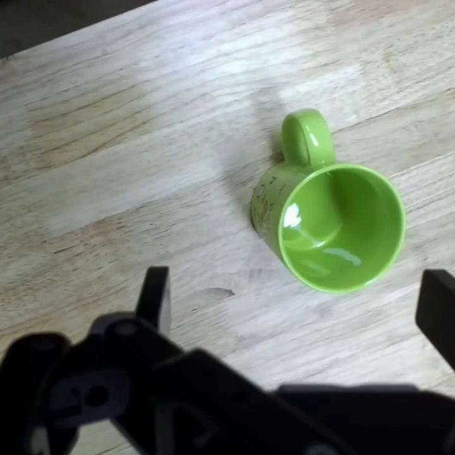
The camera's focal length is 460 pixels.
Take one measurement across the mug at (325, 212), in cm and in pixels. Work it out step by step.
Real size: about 11.2 cm
Endpoints: (276, 164), (385, 271)
Size in the image = sqrt((385 - 276)^2 + (271 - 164)^2) = 153 px
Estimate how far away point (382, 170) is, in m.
0.39
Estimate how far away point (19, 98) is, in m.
0.35
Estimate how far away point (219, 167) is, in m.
0.38
